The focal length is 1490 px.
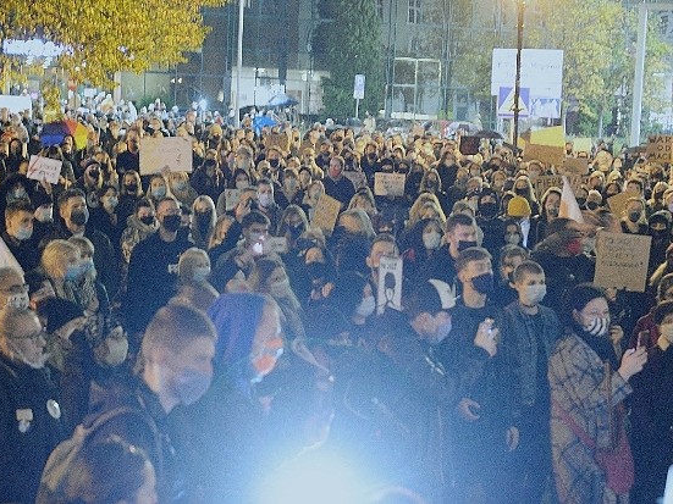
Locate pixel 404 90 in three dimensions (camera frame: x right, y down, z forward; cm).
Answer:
(312, -736, 6819)

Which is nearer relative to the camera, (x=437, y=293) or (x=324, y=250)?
(x=437, y=293)

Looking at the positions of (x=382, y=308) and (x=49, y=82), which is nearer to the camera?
(x=382, y=308)

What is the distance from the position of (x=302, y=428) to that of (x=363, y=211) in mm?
5665

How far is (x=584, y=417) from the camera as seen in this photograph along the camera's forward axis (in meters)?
7.73

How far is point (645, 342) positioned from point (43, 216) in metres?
5.48

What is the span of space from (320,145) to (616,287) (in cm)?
1527

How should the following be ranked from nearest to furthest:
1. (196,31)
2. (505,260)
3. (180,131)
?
(505,260) < (180,131) < (196,31)

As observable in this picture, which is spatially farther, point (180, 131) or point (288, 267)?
point (180, 131)

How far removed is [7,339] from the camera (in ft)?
20.4

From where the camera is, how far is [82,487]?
4406 mm

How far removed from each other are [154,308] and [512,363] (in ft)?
11.2

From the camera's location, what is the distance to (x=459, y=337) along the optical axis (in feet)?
26.2

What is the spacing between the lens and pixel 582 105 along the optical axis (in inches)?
2238

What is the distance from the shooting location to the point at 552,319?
820 cm

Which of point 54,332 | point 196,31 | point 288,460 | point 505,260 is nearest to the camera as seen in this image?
point 288,460

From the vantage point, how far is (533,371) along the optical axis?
7940mm

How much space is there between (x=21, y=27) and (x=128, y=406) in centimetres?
1809

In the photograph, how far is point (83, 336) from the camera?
7760 millimetres

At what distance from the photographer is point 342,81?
65.1 metres

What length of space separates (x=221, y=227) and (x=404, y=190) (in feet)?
22.0

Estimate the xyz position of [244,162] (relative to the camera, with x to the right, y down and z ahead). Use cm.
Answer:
(-107, -104, 1741)

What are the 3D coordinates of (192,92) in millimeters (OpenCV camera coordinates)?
(-6476, -7194, 66789)
